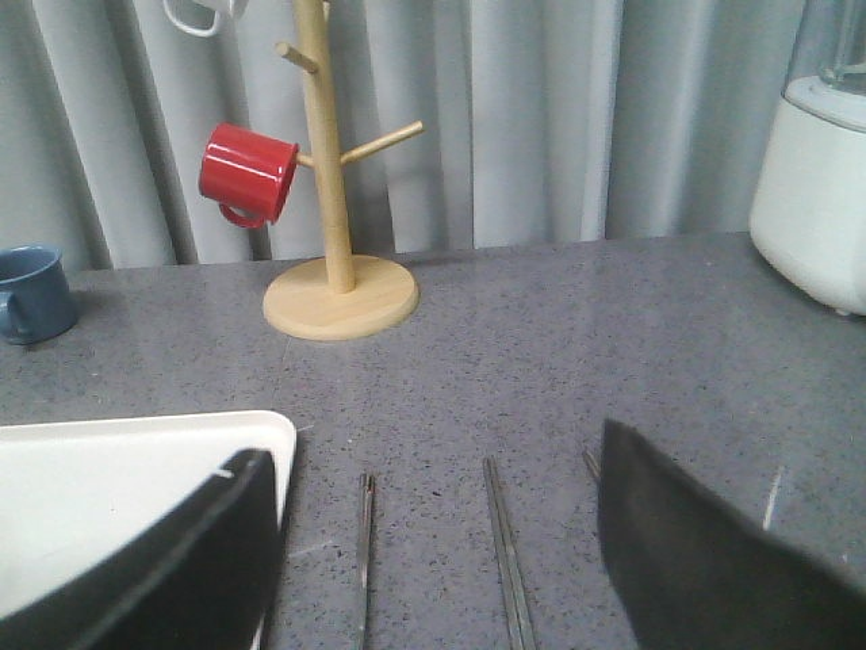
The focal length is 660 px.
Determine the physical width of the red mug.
Approximately 71 millimeters.
